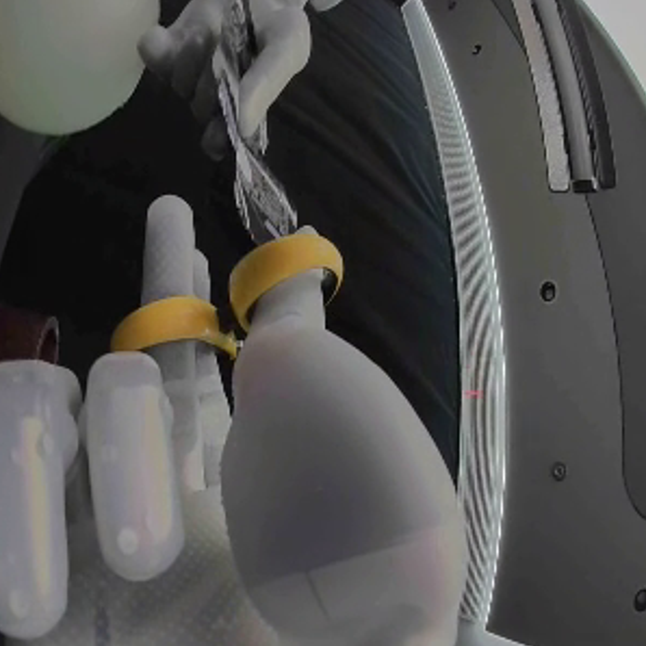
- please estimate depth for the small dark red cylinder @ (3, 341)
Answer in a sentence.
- The small dark red cylinder @ (3, 341) has a depth from the camera of 0.16 meters.
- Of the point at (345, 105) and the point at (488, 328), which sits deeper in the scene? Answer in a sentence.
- Checking the point at (345, 105) against the point at (488, 328), the farther from the camera turns out to be the point at (488, 328).
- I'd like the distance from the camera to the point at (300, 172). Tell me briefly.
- The depth of the point at (300, 172) is 0.96 meters.
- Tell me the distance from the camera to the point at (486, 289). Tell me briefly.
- The point at (486, 289) sits 1.42 meters from the camera.
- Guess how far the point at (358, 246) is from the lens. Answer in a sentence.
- Relative to the camera, the point at (358, 246) sits at a depth of 1.10 meters.
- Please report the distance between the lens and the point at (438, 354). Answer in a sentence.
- The camera sees the point at (438, 354) at a depth of 1.38 meters.
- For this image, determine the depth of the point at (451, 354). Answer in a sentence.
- The distance between the camera and the point at (451, 354) comes out to 1.45 meters.
